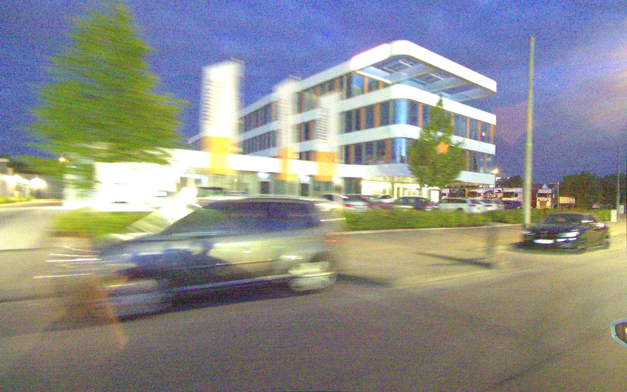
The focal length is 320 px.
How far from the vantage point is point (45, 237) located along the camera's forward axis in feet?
33.2

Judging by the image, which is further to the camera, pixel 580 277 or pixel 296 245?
pixel 580 277

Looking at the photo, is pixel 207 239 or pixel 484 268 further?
pixel 484 268

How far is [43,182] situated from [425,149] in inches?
2834

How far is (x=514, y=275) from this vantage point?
7420 millimetres

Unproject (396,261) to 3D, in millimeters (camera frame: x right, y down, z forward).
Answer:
(2111, 1590, 8451)

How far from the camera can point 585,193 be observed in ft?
171

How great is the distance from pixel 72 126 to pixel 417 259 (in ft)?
38.7

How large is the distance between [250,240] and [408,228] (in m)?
12.7

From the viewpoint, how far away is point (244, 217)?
5006mm

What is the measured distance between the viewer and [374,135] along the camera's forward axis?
3158 cm

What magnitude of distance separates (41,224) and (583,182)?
6691 centimetres

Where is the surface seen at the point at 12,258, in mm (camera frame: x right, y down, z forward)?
(-7300, 1381, 7726)

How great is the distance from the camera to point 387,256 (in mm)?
9144

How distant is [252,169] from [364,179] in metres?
12.6

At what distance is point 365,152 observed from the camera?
32996 millimetres

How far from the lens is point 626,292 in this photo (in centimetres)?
588

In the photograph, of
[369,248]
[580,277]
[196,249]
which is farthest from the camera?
[369,248]

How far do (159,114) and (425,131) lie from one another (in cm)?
1913

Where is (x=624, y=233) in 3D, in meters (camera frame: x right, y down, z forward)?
(20.60, 2.22, 21.49)

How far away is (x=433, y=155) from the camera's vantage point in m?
22.8

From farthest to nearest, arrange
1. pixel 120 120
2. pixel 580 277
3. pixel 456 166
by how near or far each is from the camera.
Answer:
pixel 456 166 > pixel 120 120 > pixel 580 277
